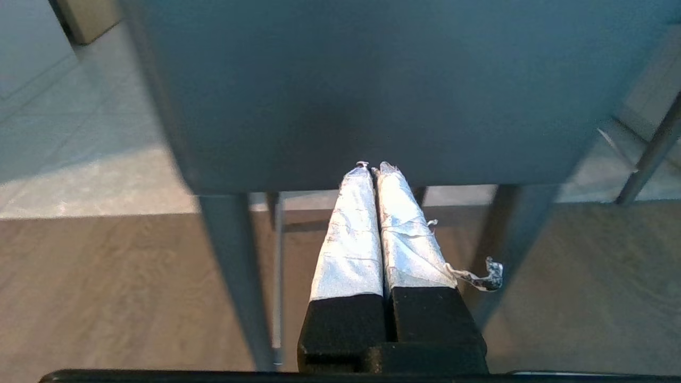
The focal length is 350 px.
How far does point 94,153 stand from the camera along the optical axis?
47.01 inches

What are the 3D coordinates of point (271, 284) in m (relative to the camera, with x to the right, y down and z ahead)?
(-0.174, 0.218, 0.847)

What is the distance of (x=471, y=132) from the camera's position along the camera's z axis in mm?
276

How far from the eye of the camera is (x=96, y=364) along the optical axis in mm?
696

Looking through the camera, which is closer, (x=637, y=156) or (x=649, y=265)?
(x=649, y=265)

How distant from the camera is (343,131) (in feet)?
0.886

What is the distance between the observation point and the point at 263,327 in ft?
1.644

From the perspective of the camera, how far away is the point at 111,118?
136.4 cm

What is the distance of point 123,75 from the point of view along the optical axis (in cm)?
165.4

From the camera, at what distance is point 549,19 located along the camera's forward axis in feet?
0.712

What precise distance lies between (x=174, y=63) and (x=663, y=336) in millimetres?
1069

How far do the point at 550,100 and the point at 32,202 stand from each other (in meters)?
1.322

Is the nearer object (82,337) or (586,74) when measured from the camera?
(586,74)

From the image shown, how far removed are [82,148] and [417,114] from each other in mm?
1376

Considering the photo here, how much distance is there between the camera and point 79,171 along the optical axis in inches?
44.29

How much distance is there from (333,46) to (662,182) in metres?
1.420

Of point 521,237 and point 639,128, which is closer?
point 521,237

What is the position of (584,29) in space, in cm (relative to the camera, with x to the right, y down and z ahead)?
(15.8, -10.8, 22.2)

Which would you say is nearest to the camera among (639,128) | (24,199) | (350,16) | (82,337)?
(350,16)

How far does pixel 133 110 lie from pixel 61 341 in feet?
3.259

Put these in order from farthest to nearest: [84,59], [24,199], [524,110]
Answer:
[84,59], [24,199], [524,110]

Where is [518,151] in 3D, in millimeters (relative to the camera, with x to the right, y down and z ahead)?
(151, -38, 293)

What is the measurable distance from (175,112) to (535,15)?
0.251m
